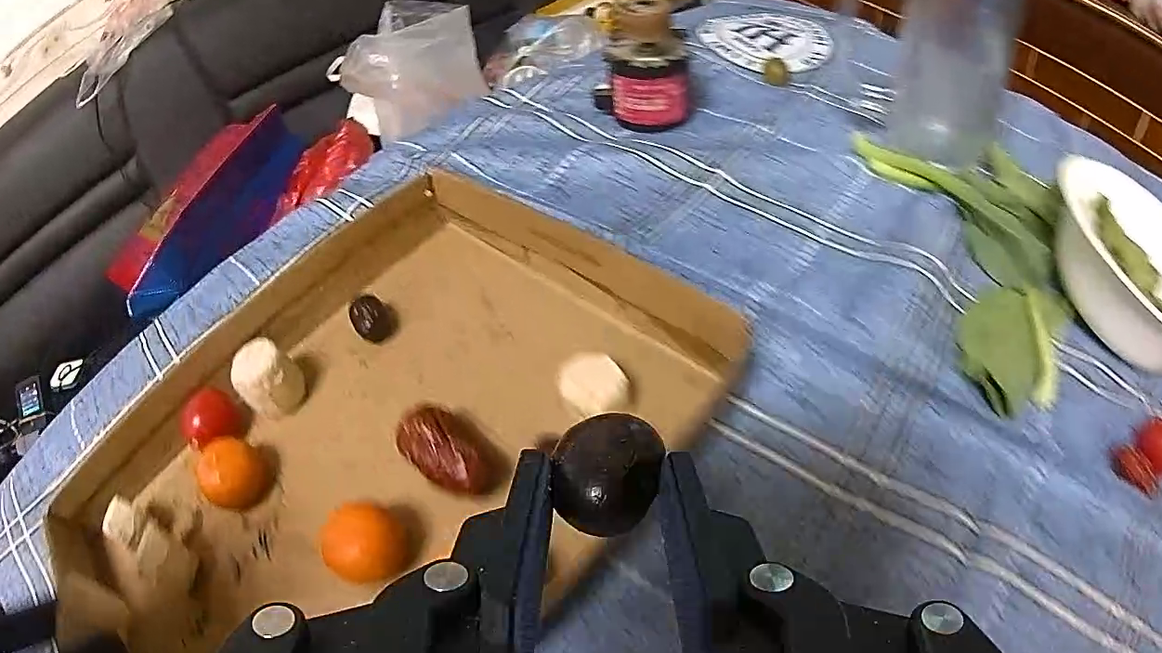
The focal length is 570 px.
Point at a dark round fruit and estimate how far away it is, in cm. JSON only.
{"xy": [607, 486], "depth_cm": 11.4}
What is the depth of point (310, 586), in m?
0.190
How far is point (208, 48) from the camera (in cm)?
77.4
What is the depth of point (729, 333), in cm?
22.0
